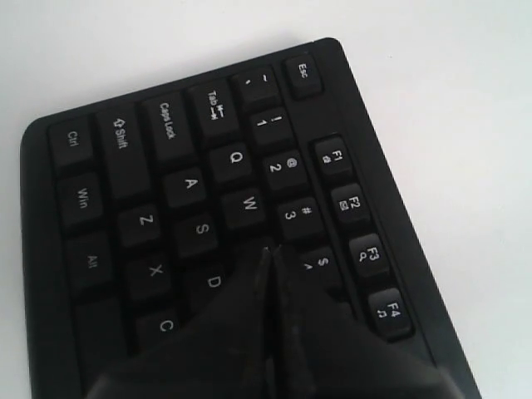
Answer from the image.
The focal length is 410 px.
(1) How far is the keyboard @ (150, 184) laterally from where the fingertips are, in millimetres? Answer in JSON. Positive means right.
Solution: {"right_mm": -45}
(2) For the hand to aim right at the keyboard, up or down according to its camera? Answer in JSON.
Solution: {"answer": "up"}
